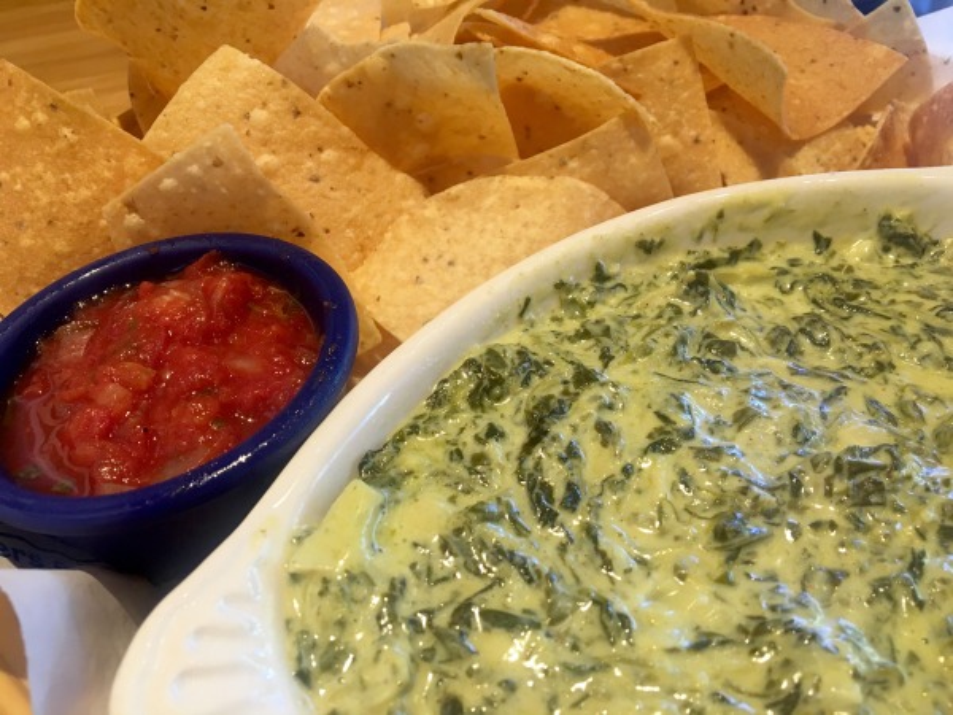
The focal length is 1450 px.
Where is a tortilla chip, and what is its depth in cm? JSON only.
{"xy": [289, 148], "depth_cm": 33.7}
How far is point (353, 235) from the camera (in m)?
0.34
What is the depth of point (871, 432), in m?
0.26
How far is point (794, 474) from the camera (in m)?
0.26
